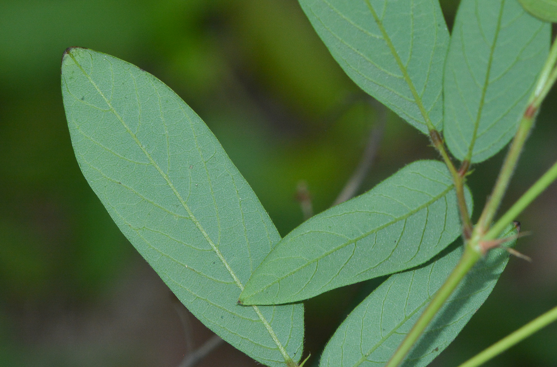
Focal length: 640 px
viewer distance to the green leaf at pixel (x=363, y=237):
3in
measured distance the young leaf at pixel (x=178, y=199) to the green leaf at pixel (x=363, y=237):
1in
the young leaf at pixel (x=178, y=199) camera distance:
3in
